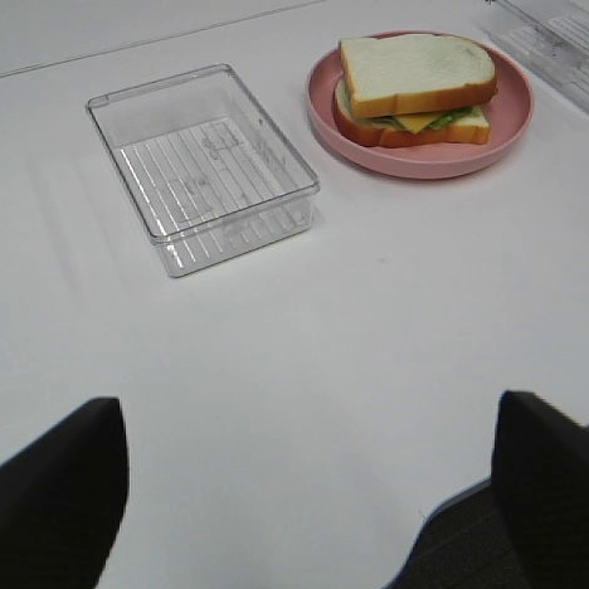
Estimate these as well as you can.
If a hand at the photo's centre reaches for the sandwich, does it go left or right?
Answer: right
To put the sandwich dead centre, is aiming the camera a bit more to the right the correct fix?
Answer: yes
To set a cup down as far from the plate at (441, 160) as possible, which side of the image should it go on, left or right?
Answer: left
